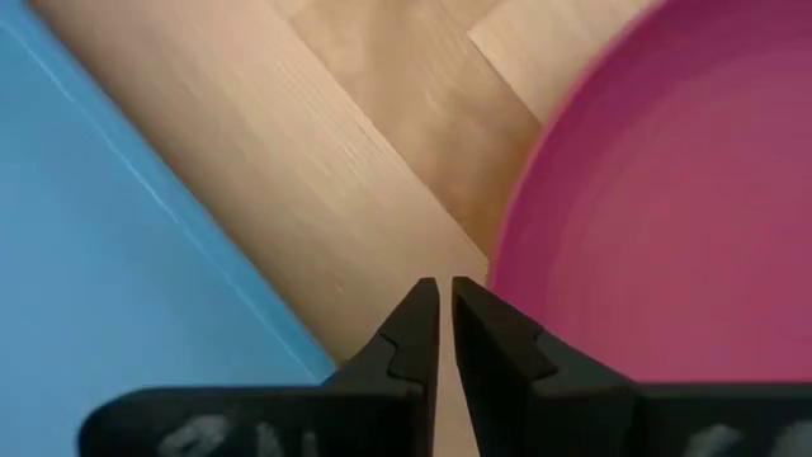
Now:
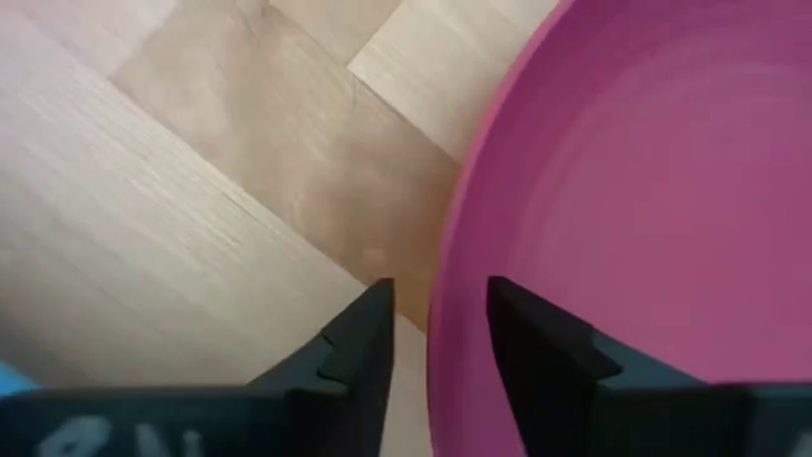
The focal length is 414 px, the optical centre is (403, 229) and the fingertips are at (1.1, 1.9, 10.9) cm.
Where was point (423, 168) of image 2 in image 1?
[512, 126]
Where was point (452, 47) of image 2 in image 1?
[557, 27]
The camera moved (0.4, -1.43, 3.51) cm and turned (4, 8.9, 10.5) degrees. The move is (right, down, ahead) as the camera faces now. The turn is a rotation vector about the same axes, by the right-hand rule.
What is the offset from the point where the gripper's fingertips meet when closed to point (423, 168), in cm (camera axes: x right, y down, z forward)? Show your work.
Match in image 1: (512, 126)
Lens distortion: small
Corrected for the turn = (512, 126) rotated by (-4, -8.9, -10.5) degrees = (428, 147)
Disparity in y = 147 - 168 = -21 px
Pixels from centre = 147 - 229 = -82 px
Depth = (focal length · move down - pixels from centre · move ahead) / disparity = (414 · (-1.43) - (-82) · 3.51) / (-21) = (-592.02 - (-287.82)) / (-21) = -304.2 / (-21) = 14.5 cm
Right of the camera = (x - centre x) · depth / focal length = (423 - 403) · 14.5 / 414 = 0.7 cm
Down from the camera = (y - centre y) · depth / focal length = (168 - 229) · 14.5 / 414 = -2.1 cm
From the fingertips = (right, down, depth) - fingertips = (0.7, -2.1, 14.5) - (1.1, 1.9, 10.9) = (-0.4, -4.0, 3.6) cm
Between the fingers? no
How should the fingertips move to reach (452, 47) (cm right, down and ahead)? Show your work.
Match in image 1: (557, 27)
Lens distortion: small
Corrected for the turn = (557, 27) rotated by (-4, -8.9, -10.5) degrees = (450, 51)
Disparity in y = 51 - 47 = 4 px, too small to triangulate
Depth by eye ≈ 13.7 cm
Right of the camera = (x - centre x) · depth / focal length = (452 - 403) · 13.7 / 414 = 1.6 cm
Down from the camera = (y - centre y) · depth / focal length = (47 - 229) · 13.7 / 414 = -6.0 cm
From the fingertips = (right, down, depth) - fingertips = (1.6, -6.0, 13.7) - (1.1, 1.9, 10.9) = (0.5, -7.9, 2.8) cm
Between the fingers? no
